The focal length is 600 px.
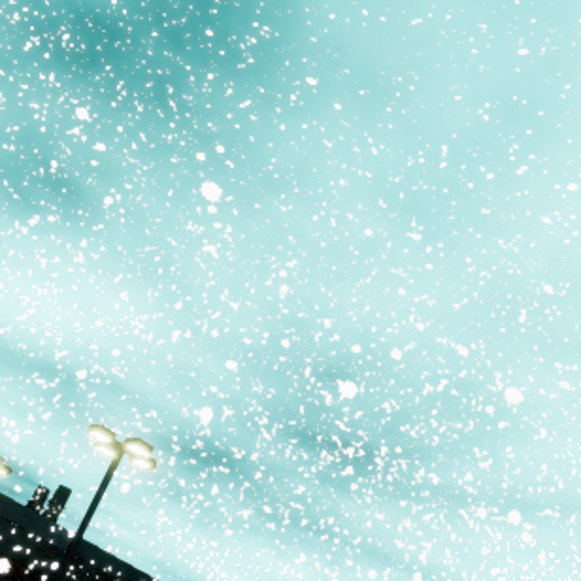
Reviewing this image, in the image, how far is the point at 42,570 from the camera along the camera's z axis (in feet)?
131

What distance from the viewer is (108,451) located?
21105 mm

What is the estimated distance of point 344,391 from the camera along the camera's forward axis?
5.05m

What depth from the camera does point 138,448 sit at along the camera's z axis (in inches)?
781

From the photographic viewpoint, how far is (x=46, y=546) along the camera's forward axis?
40309 mm
